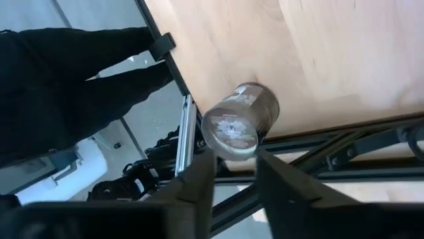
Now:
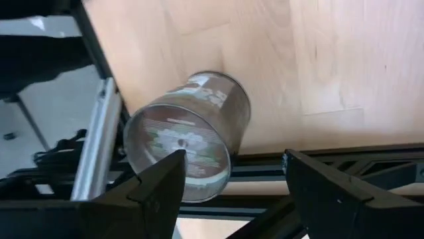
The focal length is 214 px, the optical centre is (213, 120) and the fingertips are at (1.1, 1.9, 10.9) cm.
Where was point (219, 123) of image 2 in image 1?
[248, 114]
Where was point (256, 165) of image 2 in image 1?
[286, 141]
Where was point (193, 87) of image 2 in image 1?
[235, 95]
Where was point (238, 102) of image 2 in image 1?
[265, 100]
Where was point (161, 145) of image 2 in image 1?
[221, 130]
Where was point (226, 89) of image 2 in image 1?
[256, 93]
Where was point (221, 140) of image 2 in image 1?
[251, 122]
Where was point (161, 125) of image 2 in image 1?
[220, 119]
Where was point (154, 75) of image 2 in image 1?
[214, 89]
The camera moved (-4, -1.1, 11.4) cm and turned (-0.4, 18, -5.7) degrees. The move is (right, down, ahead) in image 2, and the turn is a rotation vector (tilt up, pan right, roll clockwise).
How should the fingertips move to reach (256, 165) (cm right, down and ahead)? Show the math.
In image 1: (286, 141)
Lens distortion: small
Corrected for the turn = (286, 141) rotated by (0.4, -18, 5.7) degrees = (214, 142)
Parallax in x = 214 - 256 = -42 px
Pixels from centre = 214 - 213 = 1 px
Depth = (focal length * move right - pixels from centre * move ahead) / parallax = (214 * (-4) - 1 * 11.4) / (-42) = (-856 - 11.4) / (-42) = -867.4 / (-42) = 20.7 cm
Right of the camera = (x - centre x) * depth / focal length = (256 - 213) * 20.7 / 214 = 4.2 cm
Down from the camera = (y - centre y) * depth / focal length = (165 - 120) * 20.7 / 214 = 4.4 cm
From the fingertips = (right, down, depth) - fingertips = (4.2, 4.4, 20.7) - (1.1, 1.9, 10.9) = (3.1, 2.5, 9.8) cm
Would the fingertips close on that exact spot? no
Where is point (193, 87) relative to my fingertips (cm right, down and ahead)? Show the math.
In image 1: (235, 95)
Lens distortion: small
Corrected for the turn = (235, 95) rotated by (0.4, -18, 5.7) degrees = (170, 92)
Parallax in x = 170 - 193 = -23 px
Pixels from centre = 170 - 213 = -43 px
Depth = (focal length * move right - pixels from centre * move ahead) / parallax = (214 * (-4) - (-43) * 11.4) / (-23) = (-856 - (-490.2)) / (-23) = -365.8 / (-23) = 15.9 cm
Right of the camera = (x - centre x) * depth / focal length = (193 - 213) * 15.9 / 214 = -1.5 cm
Down from the camera = (y - centre y) * depth / focal length = (87 - 120) * 15.9 / 214 = -2.5 cm
From the fingertips = (right, down, depth) - fingertips = (-1.5, -2.5, 15.9) - (1.1, 1.9, 10.9) = (-2.6, -4.4, 5.0) cm
Would the fingertips close on that exact spot? no
